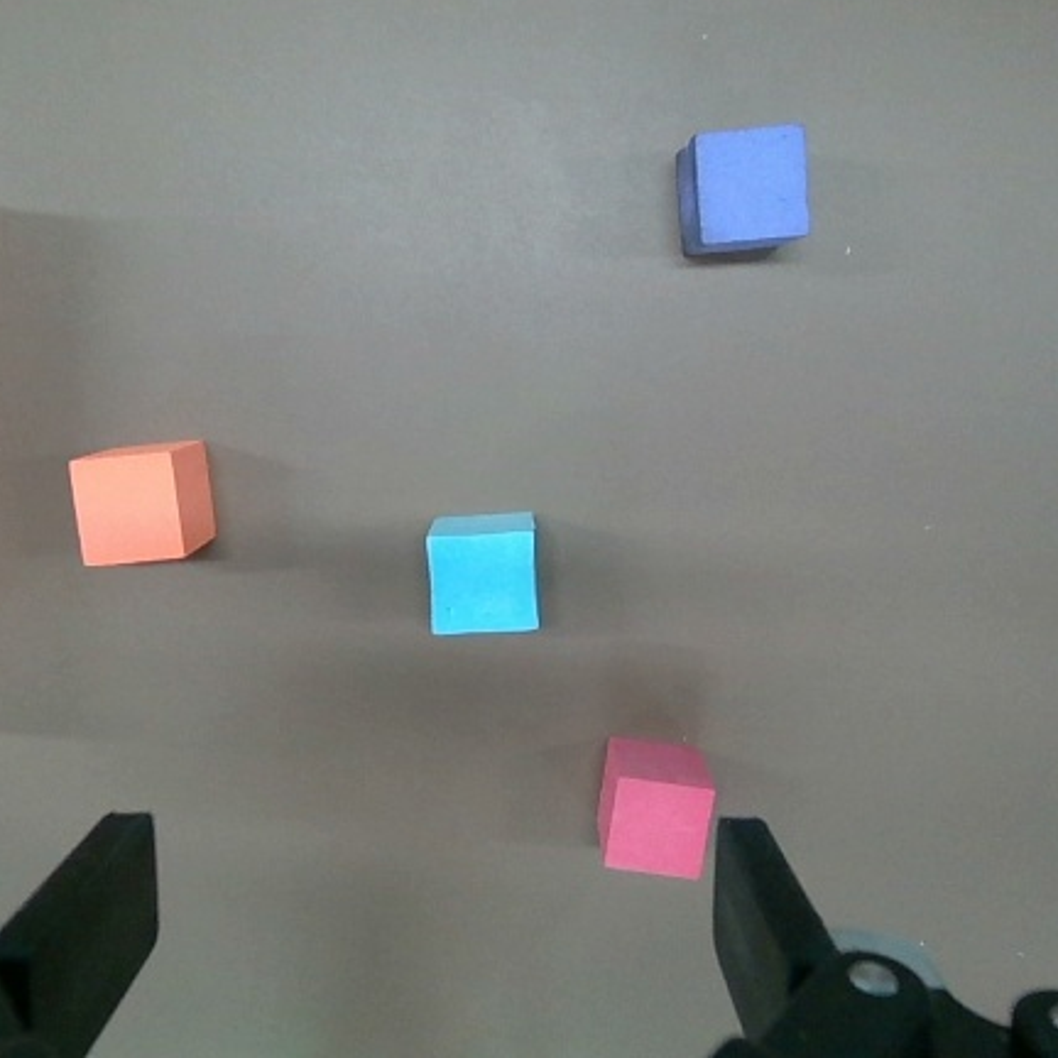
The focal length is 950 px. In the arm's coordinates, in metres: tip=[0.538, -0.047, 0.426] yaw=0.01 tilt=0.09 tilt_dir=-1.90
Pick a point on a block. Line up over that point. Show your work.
Block: pixel (140, 495)
Going straight down, the gripper lands at: (504, 460)
Gap right in the image ≈ -0.206 m
Gap up in the image ≈ -0.007 m
Image right, in the arm's axes = (cos(yaw), sin(yaw)) = (cos(0.01), sin(0.01)) = (1.000, 0.010)
Image up, in the arm's axes = (-sin(yaw), cos(yaw)) = (-0.010, 1.000)
Move = gap right * image right + gap up * image up = -0.206 * (1.000, 0.010) + (-0.007) * (-0.010, 1.000) = (-0.206, -0.009) m
Goal = tip + move = (0.538, -0.047) + (-0.206, -0.009) = (0.332, -0.056) m
Length of the move = sqrt((-0.206)^2 + (-0.009)^2) = 0.206 m
Lined up already (within 0.02 m)? 0.206 >= 0.02, so no
